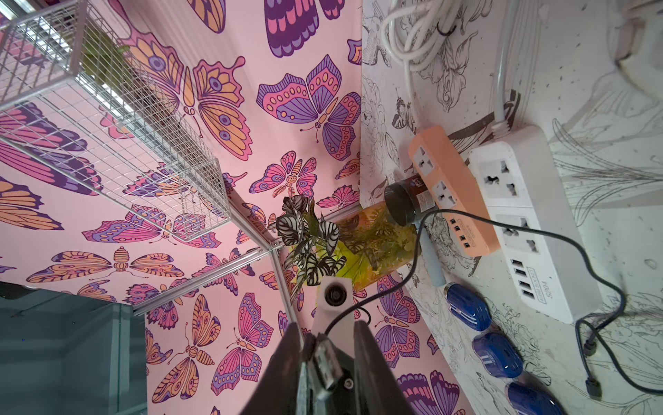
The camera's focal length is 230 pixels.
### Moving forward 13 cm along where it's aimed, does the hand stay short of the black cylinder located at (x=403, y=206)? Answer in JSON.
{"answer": true}

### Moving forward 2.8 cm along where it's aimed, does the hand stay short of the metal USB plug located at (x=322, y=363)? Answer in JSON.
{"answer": false}

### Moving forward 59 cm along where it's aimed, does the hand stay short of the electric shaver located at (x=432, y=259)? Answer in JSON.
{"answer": false}

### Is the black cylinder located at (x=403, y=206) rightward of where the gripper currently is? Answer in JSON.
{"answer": true}

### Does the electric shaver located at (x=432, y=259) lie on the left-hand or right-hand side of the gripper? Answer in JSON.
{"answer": "right"}

